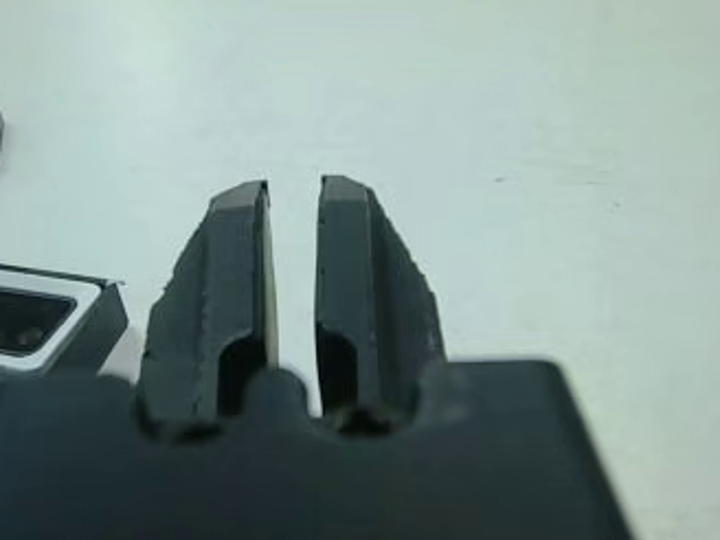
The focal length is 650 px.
How much distance lies between the spot at pixel (18, 293) and the large plain white table located at (712, 102), point to point?
Options: 21.8 cm | 34.2 cm | 8.9 cm | 13.9 cm
34.2 cm
What's the as-the-crow-flies distance from the spot at pixel (156, 106) to the spot at pixel (321, 150)?
Options: 16.8 cm | 11.5 cm | 24.6 cm
11.5 cm
Which is more close to camera, the large plain white table located at (712, 102) or the spot at pixel (558, 12)?
Options: the spot at pixel (558, 12) | the large plain white table located at (712, 102)
the large plain white table located at (712, 102)
What's the camera's distance to the spot at pixel (690, 321)?
Options: 40.4 cm | 13.7 cm | 23.5 cm
23.5 cm
What is the direct line distance between the spot at pixel (558, 12) and the spot at pixel (538, 194)?
Options: 10.3 cm | 22.3 cm
22.3 cm
Distance of the spot at pixel (538, 51) from the lens?
Options: 40.5 cm | 65.4 cm
40.5 cm
What's the depth to the spot at pixel (18, 293)?
Options: 96.6 cm | 21.7 cm | 45.8 cm | 10.3 cm
21.7 cm
How far does the spot at pixel (156, 106) lie from the point of view of this shot?
Options: 58.5 cm | 37.0 cm | 23.4 cm | 14.8 cm
37.0 cm
